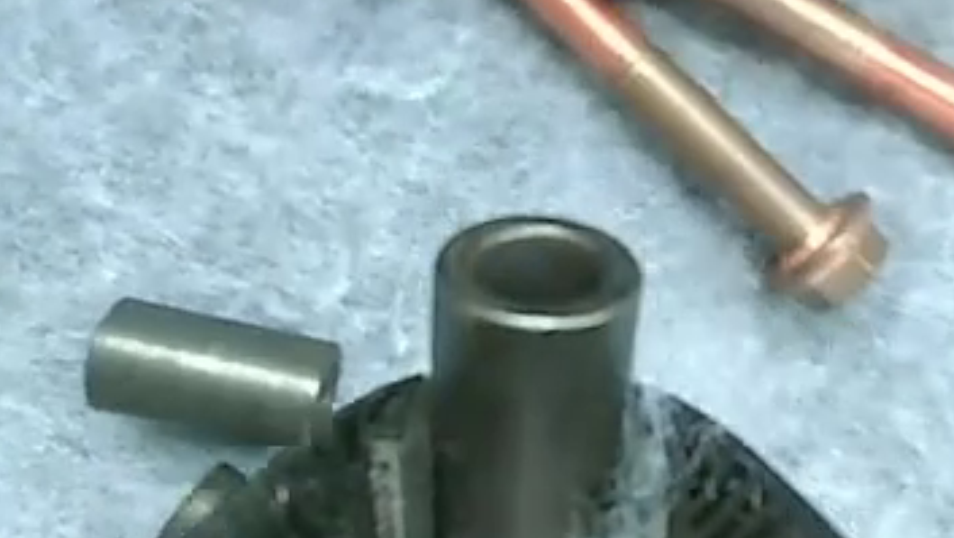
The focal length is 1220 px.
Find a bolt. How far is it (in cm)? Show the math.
Location: (831, 247)
Opposite edges: (535, 18), (869, 280)
Size in pixels = √((869 - 535)² + (280 - 18)²) = 424 px
Actual size ≈ 6.2 cm
Depth = focal length · actual size / size in pixels = 1220 · 6.2 / 424 = 17.8 cm
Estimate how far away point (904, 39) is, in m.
0.174
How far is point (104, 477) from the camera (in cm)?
20.1
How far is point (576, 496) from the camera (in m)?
0.111
